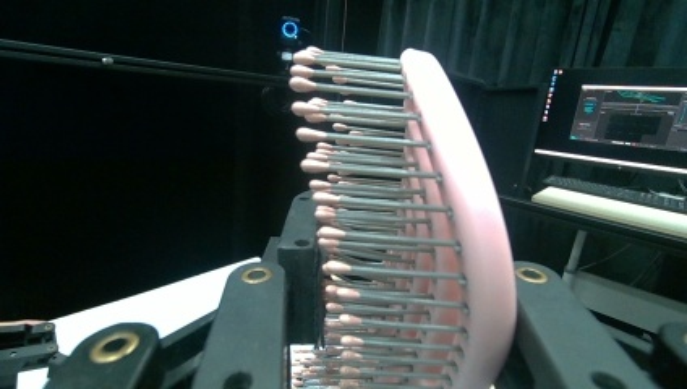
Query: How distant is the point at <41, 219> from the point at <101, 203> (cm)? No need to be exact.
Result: About 15 cm
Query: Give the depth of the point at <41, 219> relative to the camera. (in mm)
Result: About 972 mm
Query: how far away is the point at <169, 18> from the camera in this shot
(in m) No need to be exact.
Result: About 1.05 m
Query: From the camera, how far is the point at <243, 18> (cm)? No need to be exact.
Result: About 121 cm
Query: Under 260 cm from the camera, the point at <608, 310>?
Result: Yep
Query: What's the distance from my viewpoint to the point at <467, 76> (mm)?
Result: About 1652 mm
